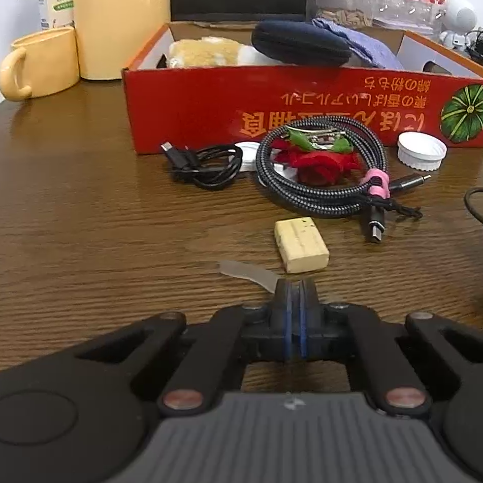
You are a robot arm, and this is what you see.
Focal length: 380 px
> Of the yellow mug and the pale yellow block, which sits deeper in the scene?
the yellow mug
> What is the depth value of the red cardboard box? (in mm)
298 millimetres
> I'm curious how wide the pale yellow block is. (in mm)
23 millimetres
